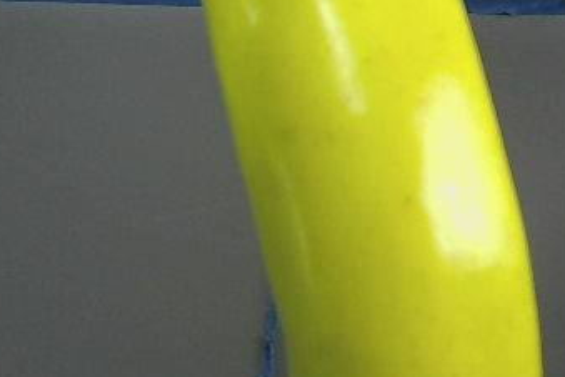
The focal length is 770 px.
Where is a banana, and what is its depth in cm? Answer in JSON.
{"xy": [372, 152], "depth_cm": 11.4}
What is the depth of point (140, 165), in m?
0.427
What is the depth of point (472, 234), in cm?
11.3
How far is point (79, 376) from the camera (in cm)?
42.2
